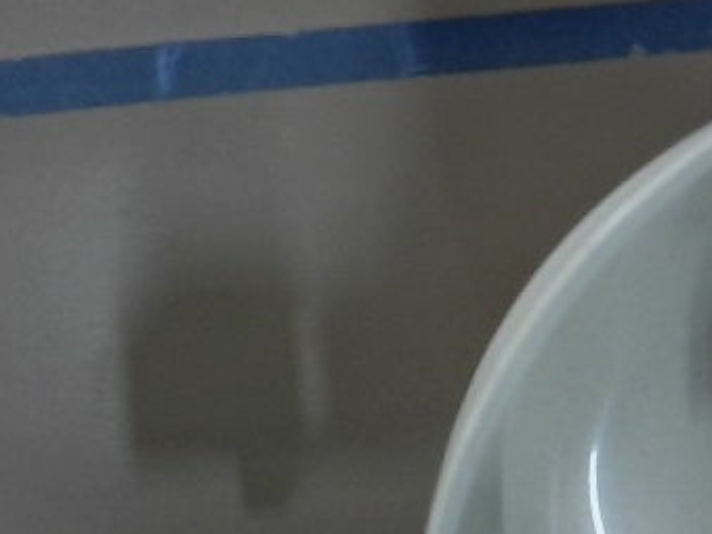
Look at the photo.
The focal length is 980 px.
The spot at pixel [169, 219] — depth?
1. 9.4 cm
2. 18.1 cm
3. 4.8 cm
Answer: 2
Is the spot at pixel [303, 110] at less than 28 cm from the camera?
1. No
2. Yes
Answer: 2
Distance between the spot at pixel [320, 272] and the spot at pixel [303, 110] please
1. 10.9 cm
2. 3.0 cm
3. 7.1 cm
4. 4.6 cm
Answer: 2
